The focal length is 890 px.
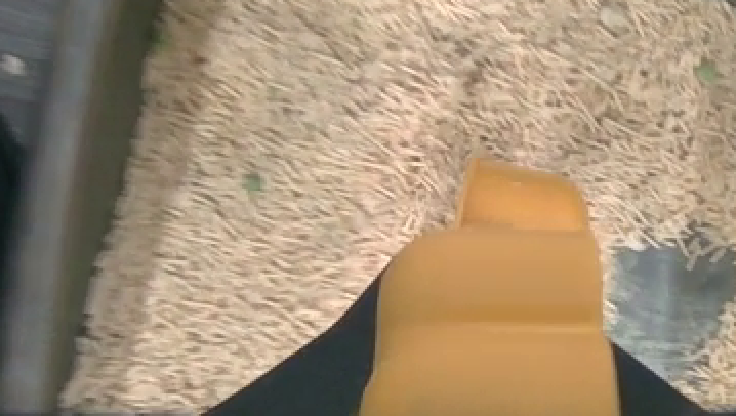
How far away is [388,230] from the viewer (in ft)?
1.00

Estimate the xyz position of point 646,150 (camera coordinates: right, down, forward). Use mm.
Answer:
(97, -20, 297)

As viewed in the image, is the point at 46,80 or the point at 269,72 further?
the point at 269,72

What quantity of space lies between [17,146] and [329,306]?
13.1cm

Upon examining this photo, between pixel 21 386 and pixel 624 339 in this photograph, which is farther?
pixel 624 339

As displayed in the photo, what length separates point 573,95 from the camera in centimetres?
29.9

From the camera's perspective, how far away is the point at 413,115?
0.30 meters

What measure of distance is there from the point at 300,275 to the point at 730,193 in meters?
0.15

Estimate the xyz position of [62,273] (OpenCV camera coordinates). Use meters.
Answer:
(-0.080, 0.017, 0.248)

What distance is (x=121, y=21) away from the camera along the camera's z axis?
0.23m

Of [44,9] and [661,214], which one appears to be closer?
[661,214]

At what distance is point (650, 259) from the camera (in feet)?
0.98

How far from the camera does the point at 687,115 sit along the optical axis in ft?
0.97

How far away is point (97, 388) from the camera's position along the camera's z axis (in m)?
0.32

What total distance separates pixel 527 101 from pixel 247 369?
5.27 inches

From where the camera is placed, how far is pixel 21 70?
1.113ft

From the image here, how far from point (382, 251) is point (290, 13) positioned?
88 mm

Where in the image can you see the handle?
(497, 414)
